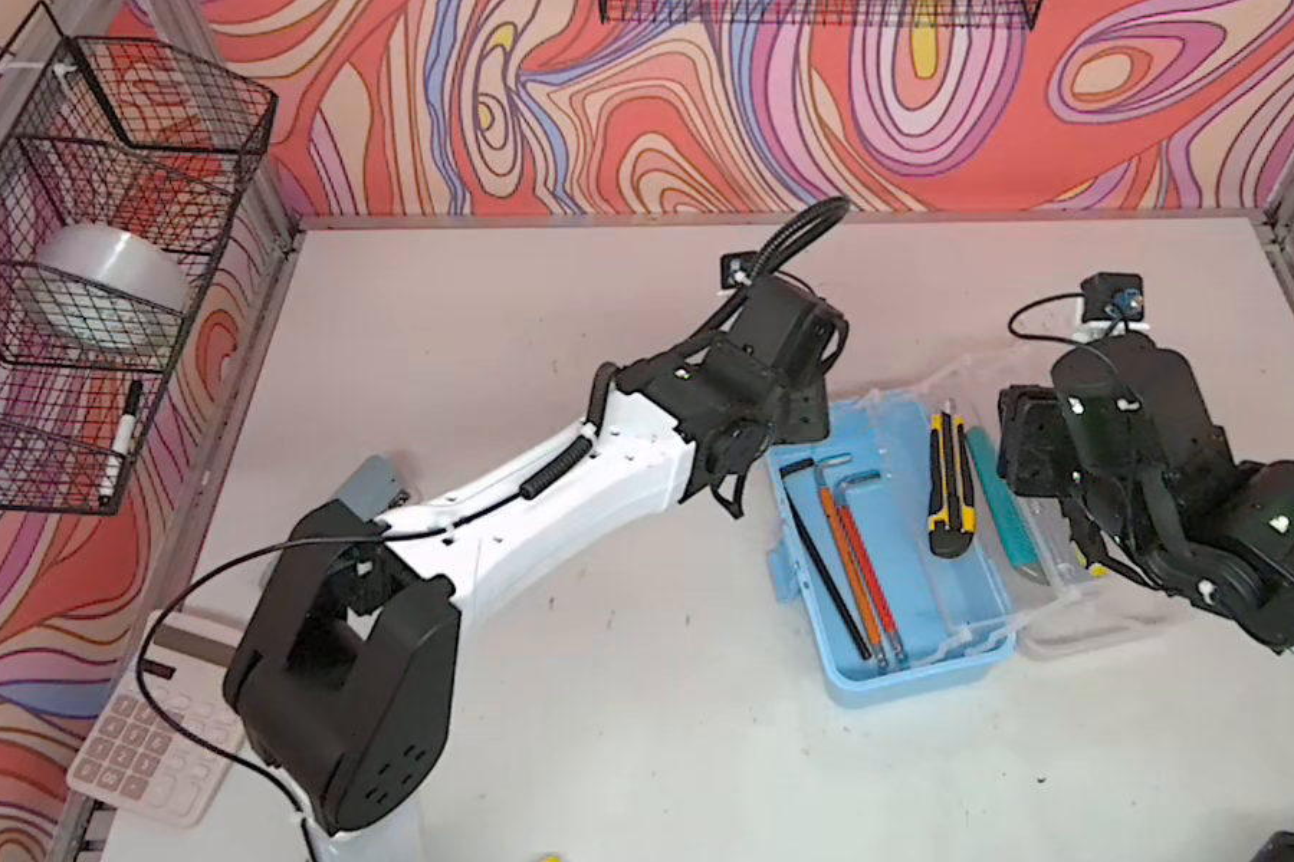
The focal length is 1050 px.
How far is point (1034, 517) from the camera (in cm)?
84.6
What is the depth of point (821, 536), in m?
0.976
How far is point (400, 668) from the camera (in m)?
0.450
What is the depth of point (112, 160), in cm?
77.3
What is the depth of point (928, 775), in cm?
84.8
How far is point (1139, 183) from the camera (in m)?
1.263
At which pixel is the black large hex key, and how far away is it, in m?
(790, 471), 1.014 m
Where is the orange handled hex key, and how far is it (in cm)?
(884, 632), 91.0 cm
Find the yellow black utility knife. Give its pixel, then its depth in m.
(952, 526), 0.881 m
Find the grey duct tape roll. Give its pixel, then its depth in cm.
(118, 257), 75.5 cm
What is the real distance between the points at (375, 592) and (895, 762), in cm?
50.5
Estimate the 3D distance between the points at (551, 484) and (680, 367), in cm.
13.4
